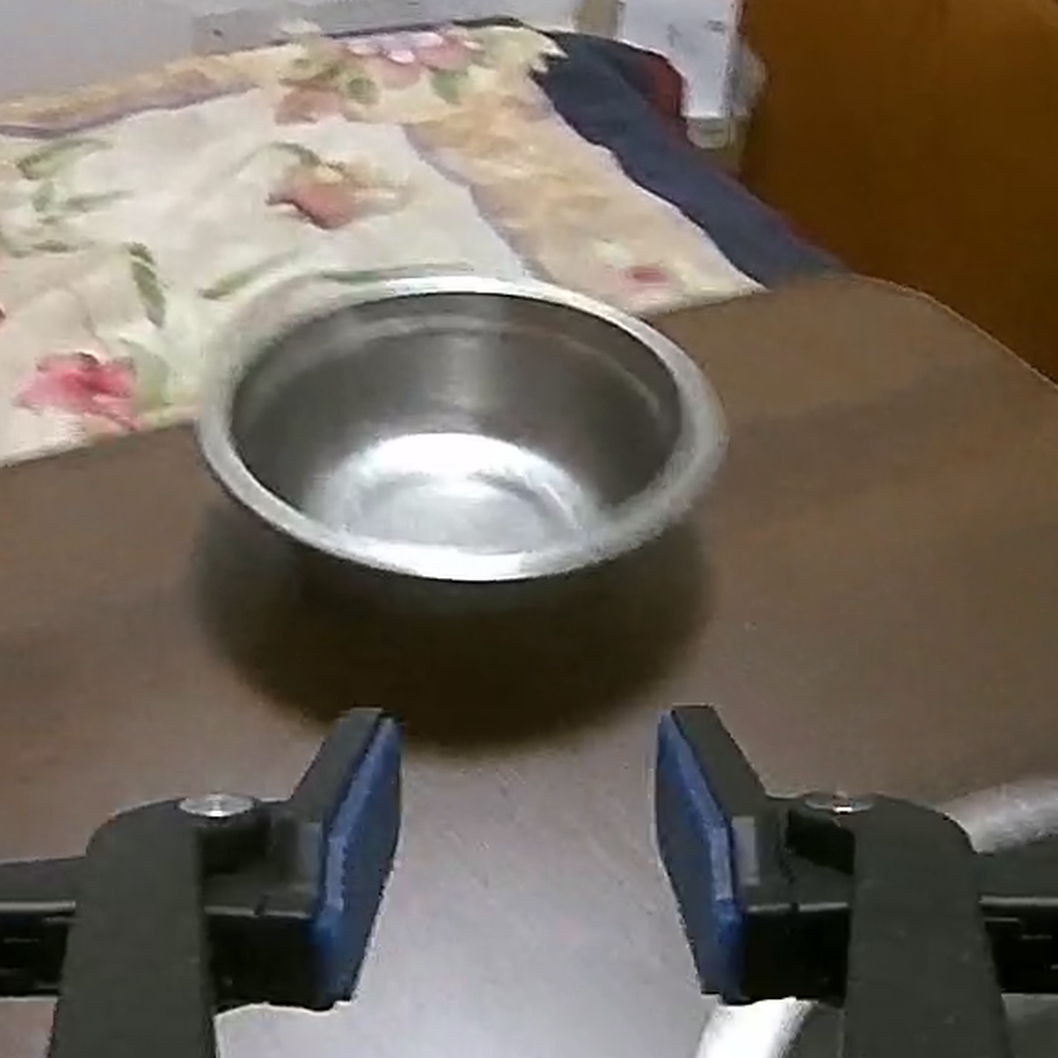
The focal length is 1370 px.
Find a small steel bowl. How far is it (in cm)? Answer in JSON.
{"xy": [429, 425], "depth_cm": 39.1}
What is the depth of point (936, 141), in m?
1.732
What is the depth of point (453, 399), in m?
0.391
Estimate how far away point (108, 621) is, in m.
0.331
